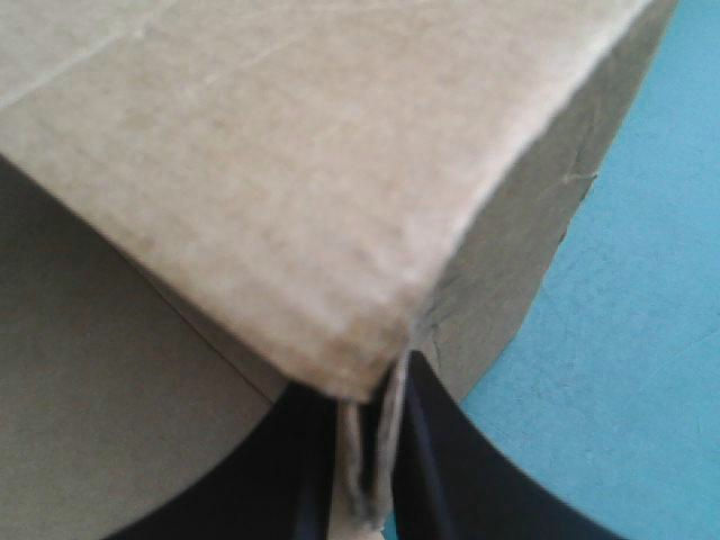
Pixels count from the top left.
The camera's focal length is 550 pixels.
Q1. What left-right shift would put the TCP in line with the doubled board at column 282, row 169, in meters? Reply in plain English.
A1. The left-right offset of the doubled board at column 282, row 169 with respect to the end effector is 0.015 meters left.

